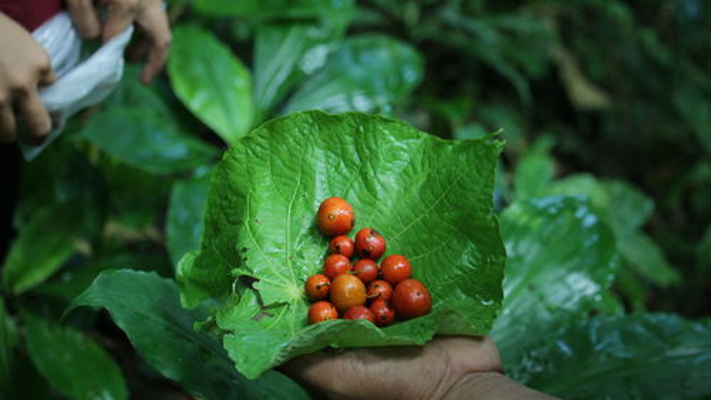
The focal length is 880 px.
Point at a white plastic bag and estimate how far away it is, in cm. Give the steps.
Location: (76, 73)
Edges: (29, 160), (130, 26)
Span in pixels = √((130 - 29)² + (160 - 26)²) = 168 px
Real span ≈ 15.0 cm
Distance from the camera = focal length · real span / span in pixels = 880 · 15.0 / 168 = 78.6 cm
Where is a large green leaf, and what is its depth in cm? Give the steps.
Location: (380, 197)
Edges: (184, 259), (491, 205)
Span in pixels = √((491 - 184)² + (259 - 205)²) = 312 px
Real span ≈ 24.2 cm
Distance from the camera = focal length · real span / span in pixels = 880 · 24.2 / 312 = 68.3 cm
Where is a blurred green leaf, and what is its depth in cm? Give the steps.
Location: (552, 269)
Edges: (515, 363), (580, 198)
Span in pixels = √((580 - 515)² + (363 - 198)²) = 177 px
Real span ≈ 17.6 cm
Distance from the camera = focal length · real span / span in pixels = 880 · 17.6 / 177 = 87.5 cm
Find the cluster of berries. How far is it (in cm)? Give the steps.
Location: (361, 275)
Edges: (317, 215), (403, 319)
Span in pixels = √((403 - 317)² + (319 - 215)²) = 135 px
Real span ≈ 10.2 cm
Distance from the camera = focal length · real span / span in pixels = 880 · 10.2 / 135 = 66.5 cm
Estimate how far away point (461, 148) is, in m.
0.668
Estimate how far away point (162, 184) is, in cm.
113.6
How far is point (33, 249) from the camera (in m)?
0.965
